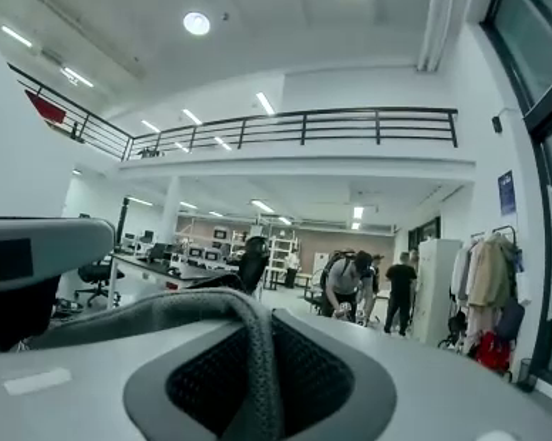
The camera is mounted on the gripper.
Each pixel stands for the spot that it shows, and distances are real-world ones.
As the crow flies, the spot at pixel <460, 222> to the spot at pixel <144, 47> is 7.48 m.
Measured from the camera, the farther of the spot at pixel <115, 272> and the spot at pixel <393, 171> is the spot at pixel <393, 171>.
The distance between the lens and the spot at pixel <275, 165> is 3.18 m.
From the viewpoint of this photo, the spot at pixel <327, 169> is 2.96 m away.
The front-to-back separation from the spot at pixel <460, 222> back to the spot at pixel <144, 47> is 1.16 m.
